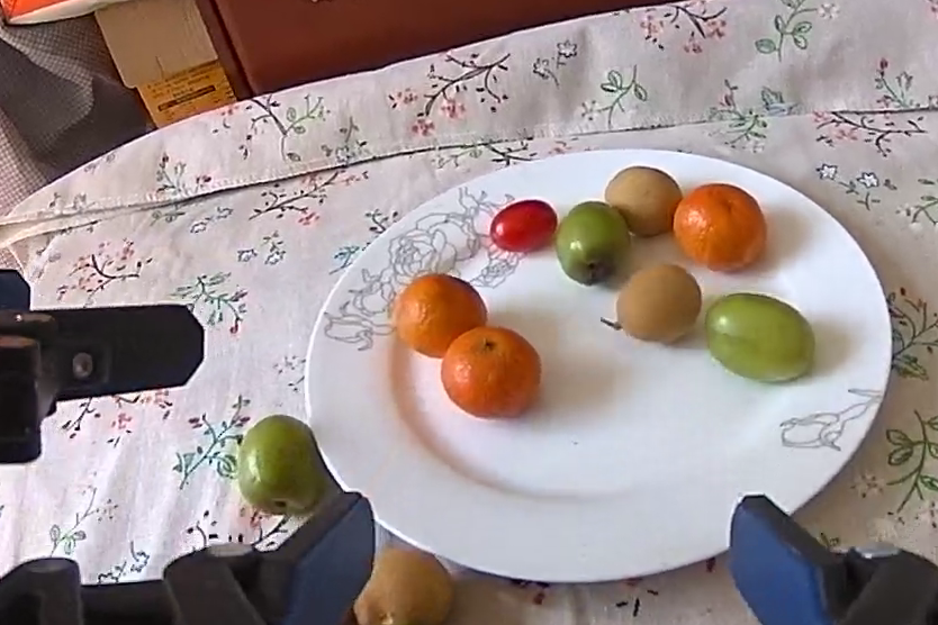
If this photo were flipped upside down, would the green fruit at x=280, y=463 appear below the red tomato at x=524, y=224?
No
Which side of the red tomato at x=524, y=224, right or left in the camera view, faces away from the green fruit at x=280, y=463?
Right
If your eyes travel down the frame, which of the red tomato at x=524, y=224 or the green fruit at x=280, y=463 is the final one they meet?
The green fruit
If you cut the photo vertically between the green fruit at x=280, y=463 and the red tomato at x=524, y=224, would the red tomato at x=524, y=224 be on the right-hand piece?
Yes
